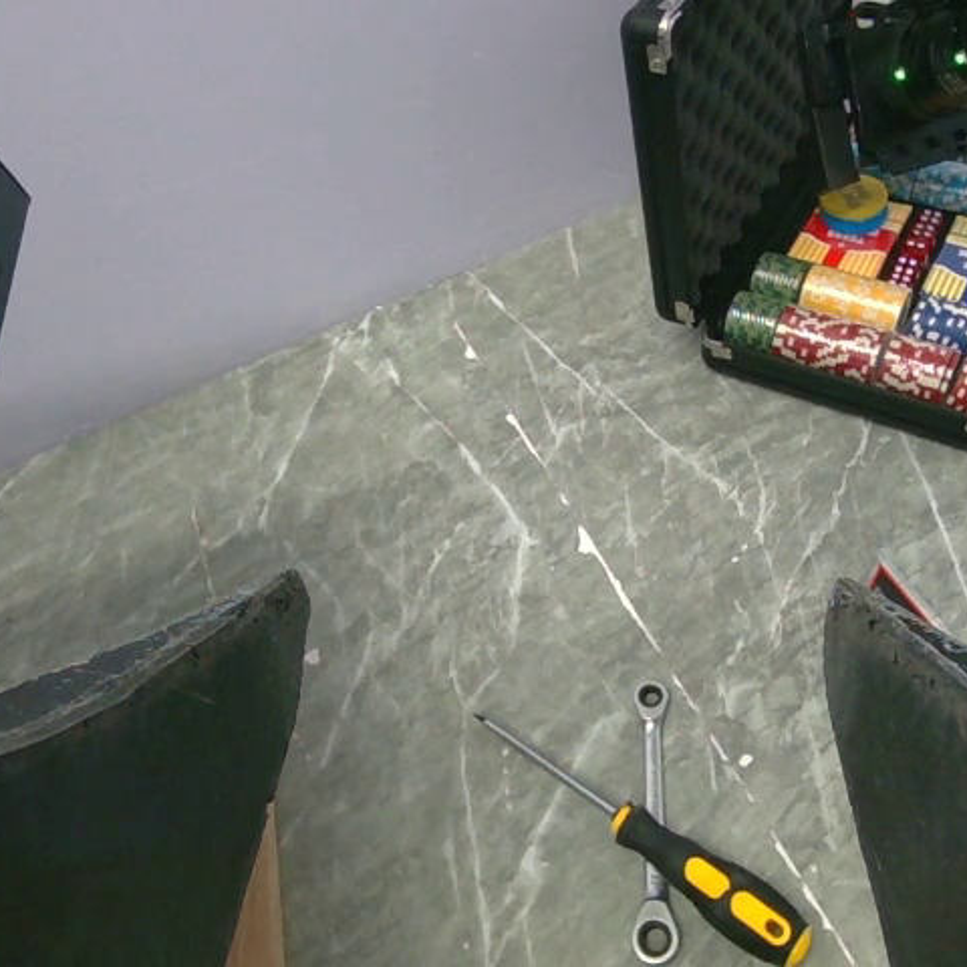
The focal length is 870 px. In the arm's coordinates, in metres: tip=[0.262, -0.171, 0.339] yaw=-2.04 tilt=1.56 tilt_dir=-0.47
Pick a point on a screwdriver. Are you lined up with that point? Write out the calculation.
Screwdriver: pixel (748, 911)
Where the gripper would land if it went straight down: (656, 958)
Offset right in the image ≈ 0.043 m
Offset up in the image ≈ 0.013 m
Image right, in the arm's axes = (cos(yaw), sin(yaw)) = (cos(-2.04), sin(-2.04)) = (-0.452, -0.892)
Image up, in the arm's axes = (-sin(yaw), cos(yaw)) = (0.892, -0.452)
Move = offset right * image right + offset up * image up = 0.043 * (-0.452, -0.892) + 0.013 * (0.892, -0.452) = (-0.008, -0.044) m
Target = tip + move = (0.262, -0.171) + (-0.008, -0.044) = (0.254, -0.215) m
Distance to move = sqrt((-0.008)^2 + (-0.044)^2) = 0.045 m
Lined up (within 0.02 m)? 0.045 >= 0.02, so no
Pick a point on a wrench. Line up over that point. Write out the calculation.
Wrench: pixel (653, 907)
Where the gripper would land if it went straight down: (656, 958)
Offset right in the image ≈ -0.001 m
Offset up in the image ≈ 0.021 m
Image right, in the arm's axes = (cos(yaw), sin(yaw)) = (cos(-2.04), sin(-2.04)) = (-0.452, -0.892)
Image up, in the arm's axes = (-sin(yaw), cos(yaw)) = (0.892, -0.452)
Move = offset right * image right + offset up * image up = -0.001 * (-0.452, -0.892) + 0.021 * (0.892, -0.452) = (0.019, -0.009) m
Target = tip + move = (0.262, -0.171) + (0.019, -0.009) = (0.281, -0.180) m
Distance to move = sqrt(0.019^2 + (-0.009)^2) = 0.021 m
Lined up before moving (within 0.02 m)? 0.021 >= 0.02, so no
